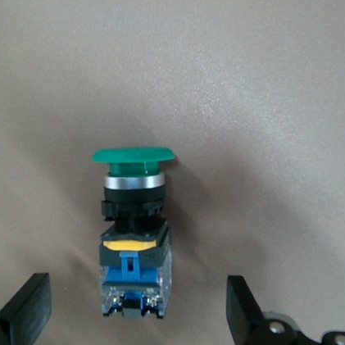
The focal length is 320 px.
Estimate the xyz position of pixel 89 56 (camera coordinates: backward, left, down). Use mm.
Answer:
(-168, 45, -62)

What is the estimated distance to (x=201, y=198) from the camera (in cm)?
17.1

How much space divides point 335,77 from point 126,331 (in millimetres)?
178

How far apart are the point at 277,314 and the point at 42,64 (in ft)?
0.588

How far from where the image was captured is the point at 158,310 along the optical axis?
0.484 ft

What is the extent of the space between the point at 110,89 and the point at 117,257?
0.087 meters

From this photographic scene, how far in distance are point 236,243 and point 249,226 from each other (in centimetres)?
1.2

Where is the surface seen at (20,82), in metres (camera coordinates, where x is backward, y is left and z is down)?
(-0.173, 0.085, -0.050)

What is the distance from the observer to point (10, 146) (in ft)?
0.582

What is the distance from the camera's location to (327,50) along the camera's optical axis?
0.156 m

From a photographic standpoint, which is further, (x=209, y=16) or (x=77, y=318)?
(x=77, y=318)

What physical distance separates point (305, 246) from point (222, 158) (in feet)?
0.207

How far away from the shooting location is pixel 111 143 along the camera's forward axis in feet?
0.565

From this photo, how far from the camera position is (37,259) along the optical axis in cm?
18.4

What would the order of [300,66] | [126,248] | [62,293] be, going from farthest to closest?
1. [62,293]
2. [300,66]
3. [126,248]

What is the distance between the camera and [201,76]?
163 millimetres

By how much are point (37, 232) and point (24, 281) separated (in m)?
0.032

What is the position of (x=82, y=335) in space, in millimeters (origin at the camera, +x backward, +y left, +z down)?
(-186, 53, 97)

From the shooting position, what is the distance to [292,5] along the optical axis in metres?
0.156

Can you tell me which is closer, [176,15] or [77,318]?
[176,15]

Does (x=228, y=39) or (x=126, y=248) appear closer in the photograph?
(x=126, y=248)

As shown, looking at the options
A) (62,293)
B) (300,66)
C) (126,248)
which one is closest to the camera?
(126,248)

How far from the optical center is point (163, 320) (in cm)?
18.0
